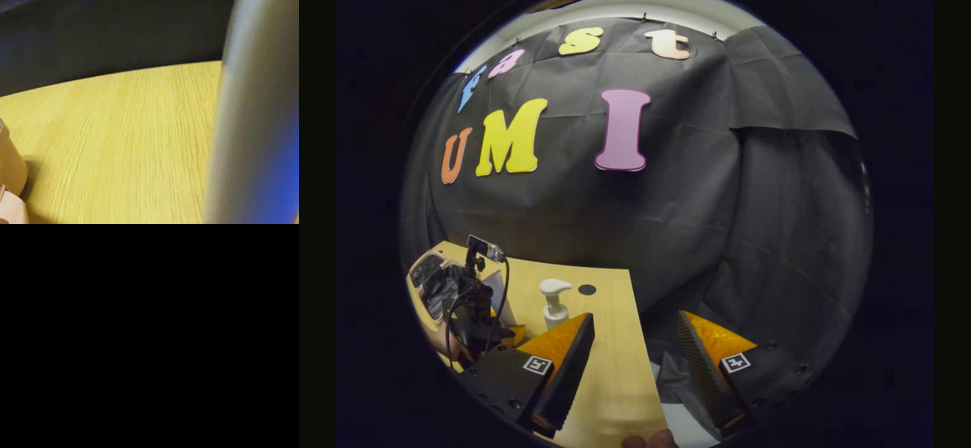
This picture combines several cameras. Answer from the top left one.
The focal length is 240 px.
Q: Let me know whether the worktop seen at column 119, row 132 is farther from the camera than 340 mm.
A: no
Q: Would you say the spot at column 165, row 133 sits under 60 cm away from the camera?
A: yes
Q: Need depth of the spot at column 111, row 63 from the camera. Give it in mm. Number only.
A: 400
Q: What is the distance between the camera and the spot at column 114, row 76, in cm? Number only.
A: 39.7
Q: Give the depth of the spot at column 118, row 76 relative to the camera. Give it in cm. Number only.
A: 39.5
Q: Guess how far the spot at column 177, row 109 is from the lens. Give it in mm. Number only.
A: 274
